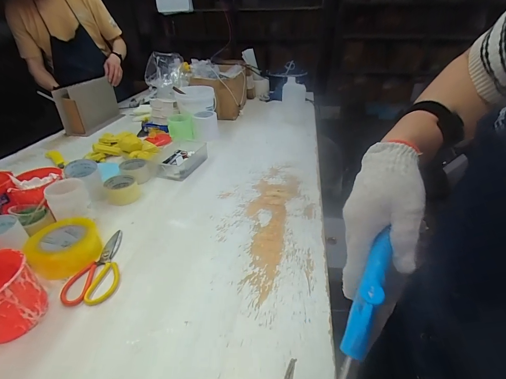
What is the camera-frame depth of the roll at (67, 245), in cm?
58.4
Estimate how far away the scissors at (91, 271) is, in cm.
57.9
